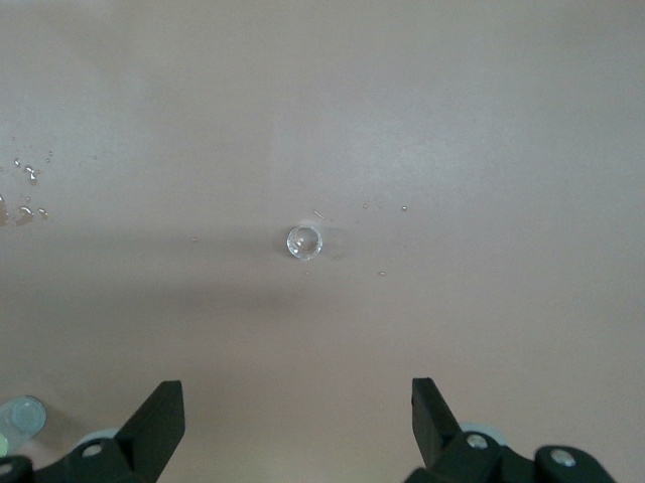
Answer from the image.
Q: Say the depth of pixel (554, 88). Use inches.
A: About 23.8 in
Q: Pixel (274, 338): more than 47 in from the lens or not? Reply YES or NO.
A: NO
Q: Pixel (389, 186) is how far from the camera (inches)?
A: About 24.7 in
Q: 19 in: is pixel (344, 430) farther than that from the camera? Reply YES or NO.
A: YES
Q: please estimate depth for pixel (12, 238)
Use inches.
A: About 25.4 in
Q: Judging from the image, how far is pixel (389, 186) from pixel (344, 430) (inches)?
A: About 17.1 in
